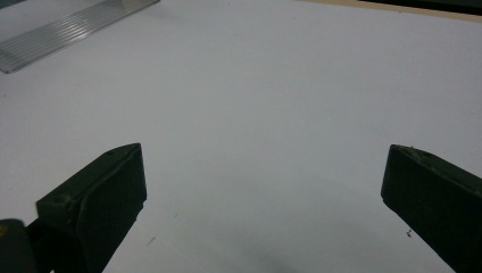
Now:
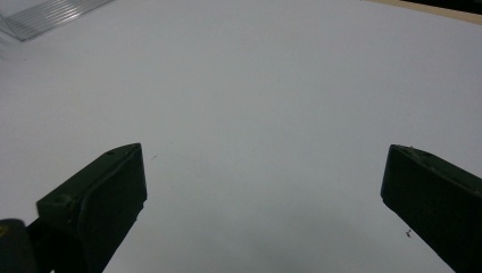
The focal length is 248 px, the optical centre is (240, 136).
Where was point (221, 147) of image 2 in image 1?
[245, 224]
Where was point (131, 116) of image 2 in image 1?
hidden
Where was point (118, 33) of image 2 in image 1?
[115, 61]
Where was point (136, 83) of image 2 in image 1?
[132, 125]
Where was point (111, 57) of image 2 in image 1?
[105, 91]
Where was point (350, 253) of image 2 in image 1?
out of view
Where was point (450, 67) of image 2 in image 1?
out of view
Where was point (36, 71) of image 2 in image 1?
[14, 110]
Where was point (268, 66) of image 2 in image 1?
[299, 99]
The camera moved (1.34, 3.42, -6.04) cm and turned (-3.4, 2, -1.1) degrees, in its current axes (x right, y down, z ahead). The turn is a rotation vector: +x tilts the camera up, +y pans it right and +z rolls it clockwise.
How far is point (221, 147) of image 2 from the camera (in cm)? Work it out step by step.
Match in image 1: (245, 224)
Lens distortion: small
With the camera's turn undone = (245, 224) rotated by (3.4, -2, 1.1) degrees = (235, 208)
Parallax in y = 208 − 147 = 61 px
Pixels from centre = 208 − 136 = 72 px
Depth = (focal length × move down − pixels from centre × move ahead) / parallax = (248 × 3.42 − 72 × (-6.04)) / 61 = (848.16 − (-434.88)) / 61 = 1283.04 / 61 = 21.0 cm
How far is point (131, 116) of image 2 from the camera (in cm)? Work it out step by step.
Match in image 1: hidden, so can't triangulate
Estimated depth ≈ 23.5 cm
